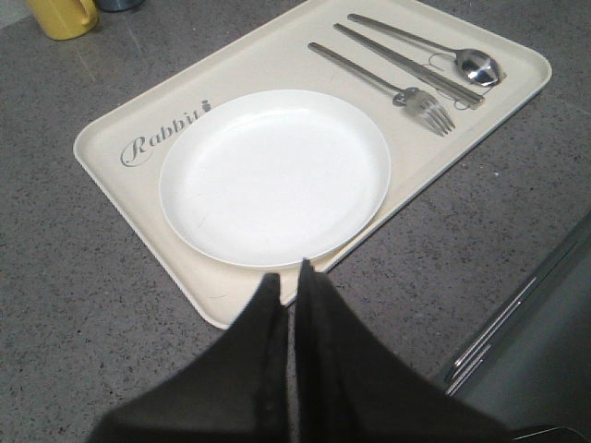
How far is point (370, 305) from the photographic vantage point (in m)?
0.301

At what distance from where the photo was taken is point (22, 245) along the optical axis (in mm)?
362

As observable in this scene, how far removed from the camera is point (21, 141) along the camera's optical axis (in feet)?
1.441

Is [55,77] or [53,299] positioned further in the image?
[55,77]

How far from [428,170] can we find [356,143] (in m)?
0.062

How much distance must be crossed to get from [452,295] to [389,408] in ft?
0.841

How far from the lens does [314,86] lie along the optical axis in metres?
0.441

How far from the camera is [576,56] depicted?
0.425 metres

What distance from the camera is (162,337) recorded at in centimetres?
30.2

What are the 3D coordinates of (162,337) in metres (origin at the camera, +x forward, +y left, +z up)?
(0.303, 0.089, -0.091)

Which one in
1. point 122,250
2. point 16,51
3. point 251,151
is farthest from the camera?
point 16,51

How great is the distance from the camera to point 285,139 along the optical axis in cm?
39.8

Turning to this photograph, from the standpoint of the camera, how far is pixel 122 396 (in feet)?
0.926

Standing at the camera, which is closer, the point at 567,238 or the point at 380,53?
the point at 567,238

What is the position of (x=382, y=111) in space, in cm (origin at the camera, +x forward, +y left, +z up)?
(40.9, -7.8, 8.1)

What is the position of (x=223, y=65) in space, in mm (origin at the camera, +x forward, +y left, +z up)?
(475, 77, 142)

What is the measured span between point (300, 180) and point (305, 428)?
0.941 feet

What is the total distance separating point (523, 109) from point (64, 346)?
40.2 cm

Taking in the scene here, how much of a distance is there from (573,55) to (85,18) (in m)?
0.521

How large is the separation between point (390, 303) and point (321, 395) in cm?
23.7

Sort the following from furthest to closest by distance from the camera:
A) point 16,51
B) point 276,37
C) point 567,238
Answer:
point 16,51 > point 276,37 > point 567,238

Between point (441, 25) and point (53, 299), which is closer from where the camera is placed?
point (53, 299)

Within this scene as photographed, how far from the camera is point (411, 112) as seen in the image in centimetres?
40.4
